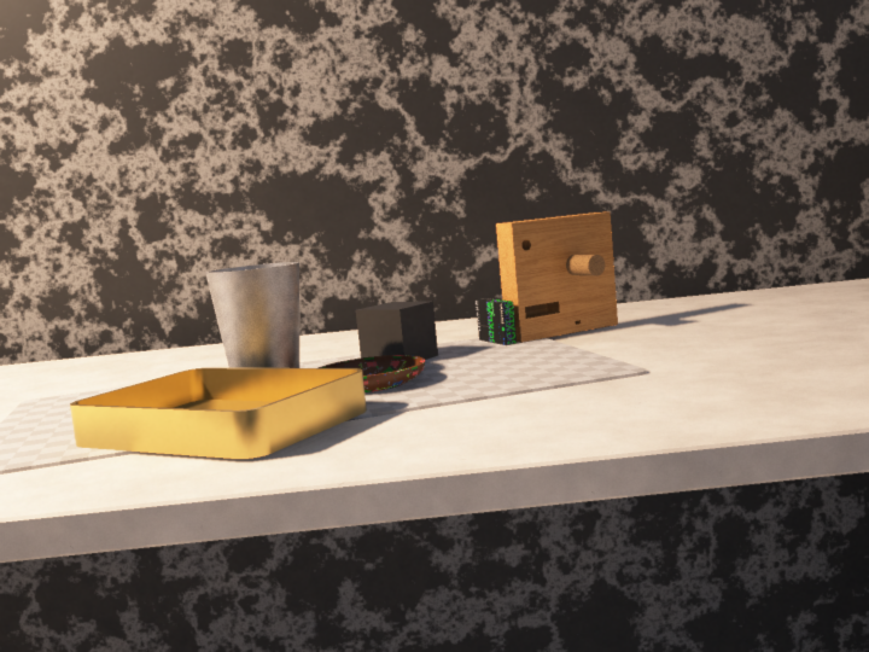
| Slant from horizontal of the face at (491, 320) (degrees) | 90 |
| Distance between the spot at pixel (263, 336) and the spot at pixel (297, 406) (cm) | 17.1 |
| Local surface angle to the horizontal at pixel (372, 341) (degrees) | 90 |
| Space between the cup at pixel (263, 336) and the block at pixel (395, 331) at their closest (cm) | 9.1 |
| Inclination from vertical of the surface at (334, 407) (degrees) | 0 |
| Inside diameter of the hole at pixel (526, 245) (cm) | 1.2 |
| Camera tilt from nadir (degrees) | 82 |
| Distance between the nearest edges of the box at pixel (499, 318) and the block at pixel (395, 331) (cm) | 7.4 |
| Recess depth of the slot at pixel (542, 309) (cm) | 2.3 |
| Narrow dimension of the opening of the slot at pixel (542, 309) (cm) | 1.3 |
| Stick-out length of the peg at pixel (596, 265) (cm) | 3.9 |
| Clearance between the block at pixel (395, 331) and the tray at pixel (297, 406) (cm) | 16.5 |
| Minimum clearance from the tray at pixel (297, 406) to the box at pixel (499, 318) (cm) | 27.5 |
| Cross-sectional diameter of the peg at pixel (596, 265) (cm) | 2.3 |
